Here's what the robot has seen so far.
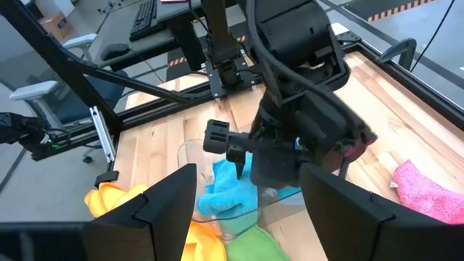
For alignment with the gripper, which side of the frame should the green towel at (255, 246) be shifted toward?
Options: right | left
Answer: left
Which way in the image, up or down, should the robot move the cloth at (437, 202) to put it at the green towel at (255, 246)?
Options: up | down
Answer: down
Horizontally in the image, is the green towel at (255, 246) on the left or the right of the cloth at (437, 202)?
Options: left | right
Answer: left
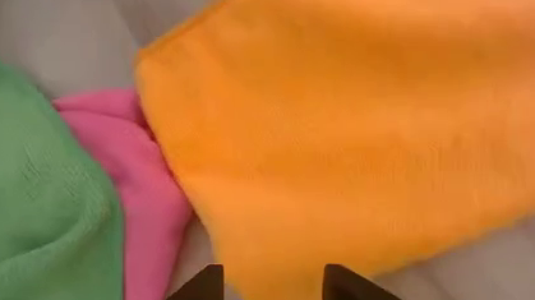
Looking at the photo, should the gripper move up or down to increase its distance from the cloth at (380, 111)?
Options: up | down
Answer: down
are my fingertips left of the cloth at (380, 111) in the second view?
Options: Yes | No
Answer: Yes
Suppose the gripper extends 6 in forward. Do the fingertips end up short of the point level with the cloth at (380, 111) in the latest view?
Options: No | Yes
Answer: No
